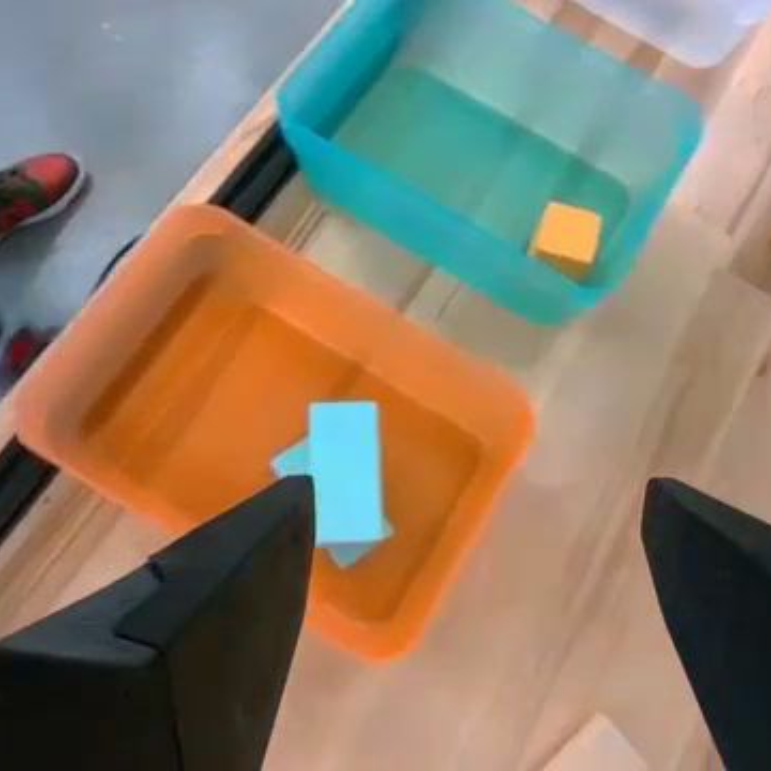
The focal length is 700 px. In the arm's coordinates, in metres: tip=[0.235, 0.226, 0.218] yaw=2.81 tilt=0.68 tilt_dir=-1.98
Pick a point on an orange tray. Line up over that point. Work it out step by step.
Orange tray: pixel (221, 335)
Spot straight below the gripper: (424, 587)
Error right in the image ≈ -0.104 m
Error up in the image ≈ 0.126 m
Image right, in the arm's axes = (cos(yaw), sin(yaw)) = (cos(2.81), sin(2.81)) = (-0.946, 0.326)
Image up, in the arm's axes = (-sin(yaw), cos(yaw)) = (-0.326, -0.946)
Move = error right * image right + error up * image up = -0.104 * (-0.946, 0.326) + 0.126 * (-0.326, -0.946) = (0.057, -0.153) m
New position = tip + move = (0.235, 0.226) + (0.057, -0.153) = (0.292, 0.073) m
Distance to move = sqrt(0.057^2 + (-0.153)^2) = 0.163 m
Already lined up (within 0.02 m)? 0.163 >= 0.02, so no
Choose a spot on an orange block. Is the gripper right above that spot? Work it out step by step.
Orange block: pixel (564, 245)
Spot straight below the gripper: (424, 587)
Error right in the image ≈ 0.071 m
Error up in the image ≈ 0.169 m
Image right, in the arm's axes = (cos(yaw), sin(yaw)) = (cos(2.81), sin(2.81)) = (-0.946, 0.326)
Image up, in the arm's axes = (-sin(yaw), cos(yaw)) = (-0.326, -0.946)
Move = error right * image right + error up * image up = 0.071 * (-0.946, 0.326) + 0.169 * (-0.326, -0.946) = (-0.122, -0.137) m
New position = tip + move = (0.235, 0.226) + (-0.122, -0.137) = (0.113, 0.089) m
Distance to move = sqrt((-0.122)^2 + (-0.137)^2) = 0.183 m
Lined up (within 0.02 m)? 0.183 >= 0.02, so no
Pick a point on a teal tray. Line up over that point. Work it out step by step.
Teal tray: pixel (463, 118)
Spot straight below the gripper: (424, 587)
Error right in the image ≈ 0.023 m
Error up in the image ≈ 0.269 m
Image right, in the arm's axes = (cos(yaw), sin(yaw)) = (cos(2.81), sin(2.81)) = (-0.946, 0.326)
Image up, in the arm's axes = (-sin(yaw), cos(yaw)) = (-0.326, -0.946)
Move = error right * image right + error up * image up = 0.023 * (-0.946, 0.326) + 0.269 * (-0.326, -0.946) = (-0.109, -0.247) m
New position = tip + move = (0.235, 0.226) + (-0.109, -0.247) = (0.126, -0.021) m
Distance to move = sqrt((-0.109)^2 + (-0.247)^2) = 0.270 m
Already lined up (within 0.02 m)? 0.270 >= 0.02, so no
